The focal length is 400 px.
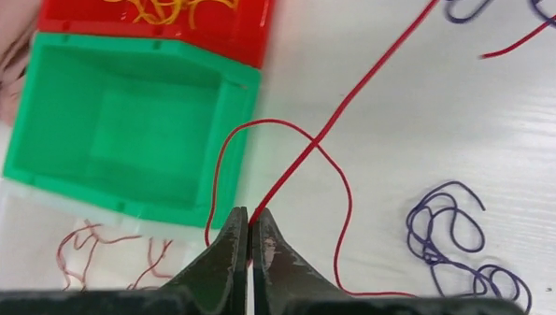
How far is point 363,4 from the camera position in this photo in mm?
308

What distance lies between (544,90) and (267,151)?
0.19 m

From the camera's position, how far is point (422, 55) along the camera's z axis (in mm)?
289

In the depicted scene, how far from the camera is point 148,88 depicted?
14.26 inches

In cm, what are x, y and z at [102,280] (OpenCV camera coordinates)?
(-15.9, 11.1, 35.3)

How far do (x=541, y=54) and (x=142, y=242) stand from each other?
32.7 cm

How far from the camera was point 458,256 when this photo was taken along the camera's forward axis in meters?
0.27

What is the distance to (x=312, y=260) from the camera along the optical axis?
0.972 ft

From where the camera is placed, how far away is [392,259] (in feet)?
0.91

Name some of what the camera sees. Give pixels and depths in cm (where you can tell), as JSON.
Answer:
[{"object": "green bin", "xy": [126, 125], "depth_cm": 36.6}, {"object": "pale see-through tray", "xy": [23, 237]}, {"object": "red bin", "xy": [163, 27], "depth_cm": 27.0}]

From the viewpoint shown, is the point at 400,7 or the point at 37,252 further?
the point at 37,252

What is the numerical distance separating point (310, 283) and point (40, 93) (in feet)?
1.04

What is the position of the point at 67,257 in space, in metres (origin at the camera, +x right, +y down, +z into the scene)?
(-0.198, 0.094, 0.367)

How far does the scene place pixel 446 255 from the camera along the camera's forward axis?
0.879 ft

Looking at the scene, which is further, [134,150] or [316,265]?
[134,150]

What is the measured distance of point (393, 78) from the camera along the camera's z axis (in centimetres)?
29.4

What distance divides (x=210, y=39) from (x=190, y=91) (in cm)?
7.9

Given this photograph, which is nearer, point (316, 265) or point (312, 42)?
point (316, 265)
